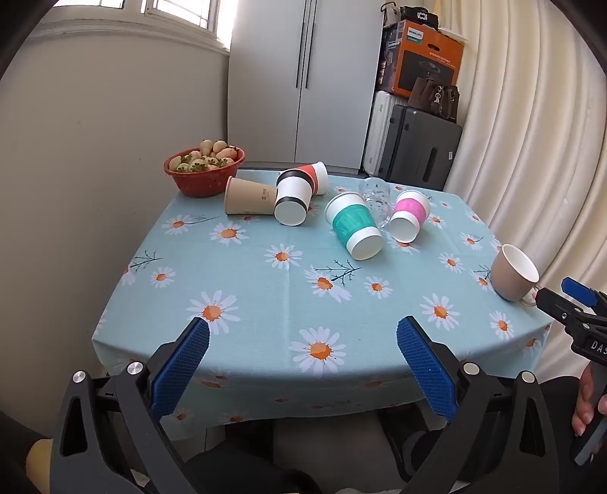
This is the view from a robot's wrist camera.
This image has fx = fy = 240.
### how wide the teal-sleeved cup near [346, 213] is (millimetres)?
61 mm

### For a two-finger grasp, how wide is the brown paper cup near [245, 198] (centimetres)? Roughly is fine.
6 cm

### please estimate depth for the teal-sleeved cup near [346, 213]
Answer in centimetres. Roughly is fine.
35 cm

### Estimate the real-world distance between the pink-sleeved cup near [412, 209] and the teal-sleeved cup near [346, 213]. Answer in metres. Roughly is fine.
0.14 m

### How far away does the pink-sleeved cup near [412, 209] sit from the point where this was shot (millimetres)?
386 mm

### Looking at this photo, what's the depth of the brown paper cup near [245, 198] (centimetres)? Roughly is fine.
39 cm

